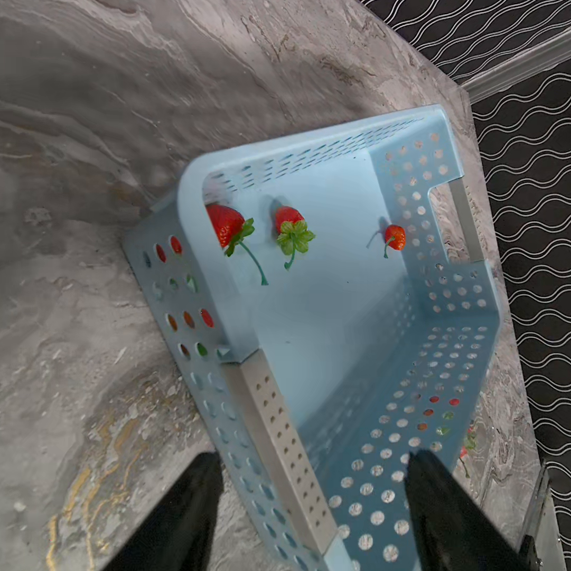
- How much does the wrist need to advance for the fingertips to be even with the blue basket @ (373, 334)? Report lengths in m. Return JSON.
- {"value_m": 0.209}
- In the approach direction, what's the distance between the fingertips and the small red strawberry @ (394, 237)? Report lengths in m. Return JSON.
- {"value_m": 0.287}
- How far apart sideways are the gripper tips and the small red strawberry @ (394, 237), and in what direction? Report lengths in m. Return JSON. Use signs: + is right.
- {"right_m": 0.080}
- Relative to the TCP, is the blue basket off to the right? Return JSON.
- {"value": true}
